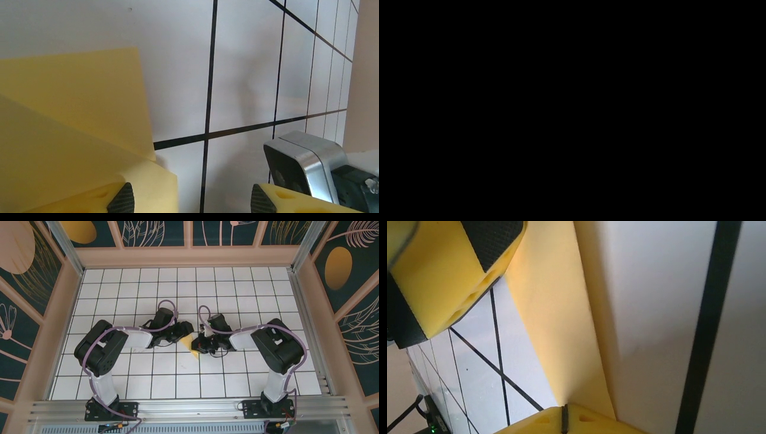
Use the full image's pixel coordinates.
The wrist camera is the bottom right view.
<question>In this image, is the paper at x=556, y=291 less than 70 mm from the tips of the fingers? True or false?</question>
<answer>True.</answer>
